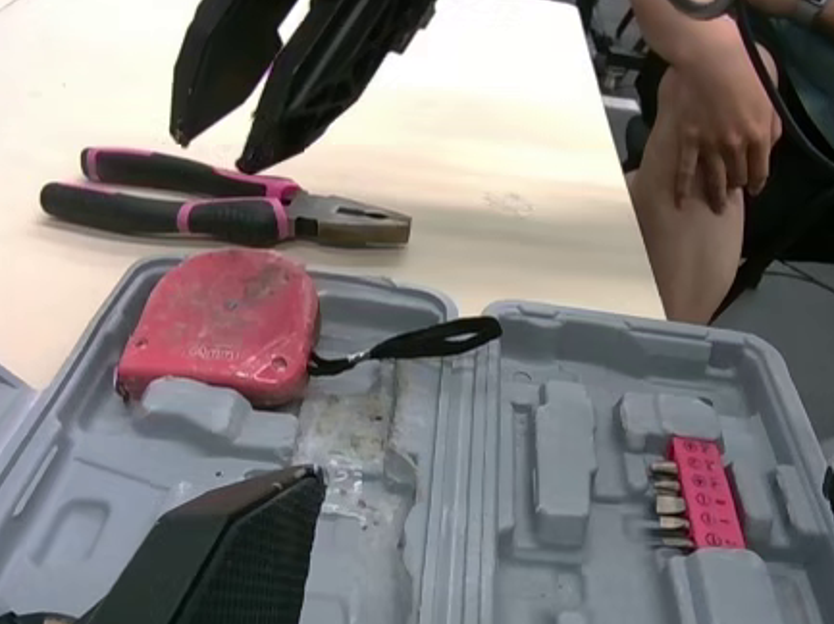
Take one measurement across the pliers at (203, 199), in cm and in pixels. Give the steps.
True span ≈ 15.0 cm
Edge pixels: (50, 182), (410, 222)
Apparent span = √((410 - 50)² + (222 - 182)²) = 362 px
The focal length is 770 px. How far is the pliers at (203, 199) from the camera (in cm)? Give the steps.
Depth = focal length × true span / apparent span = 770 × 15.0 / 362 = 31.9 cm
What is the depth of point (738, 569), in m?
0.211
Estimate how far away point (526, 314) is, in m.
0.283
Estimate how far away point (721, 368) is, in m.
0.290
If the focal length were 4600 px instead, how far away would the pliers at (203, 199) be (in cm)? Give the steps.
Depth = focal length × true span / apparent span = 4600 × 15.0 / 362 = 190.6 cm
